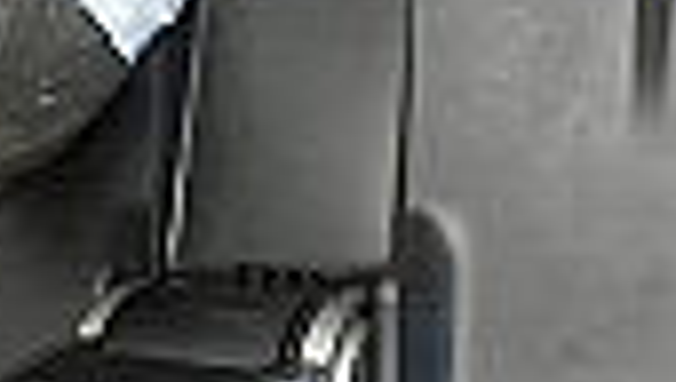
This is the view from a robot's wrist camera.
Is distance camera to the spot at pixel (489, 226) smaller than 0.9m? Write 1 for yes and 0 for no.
1
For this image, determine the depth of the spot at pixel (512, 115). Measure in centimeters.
42.0
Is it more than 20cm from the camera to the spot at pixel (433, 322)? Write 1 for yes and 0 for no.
1
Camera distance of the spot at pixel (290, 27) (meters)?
0.533
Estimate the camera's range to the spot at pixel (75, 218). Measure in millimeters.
539
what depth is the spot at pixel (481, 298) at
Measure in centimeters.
40.9
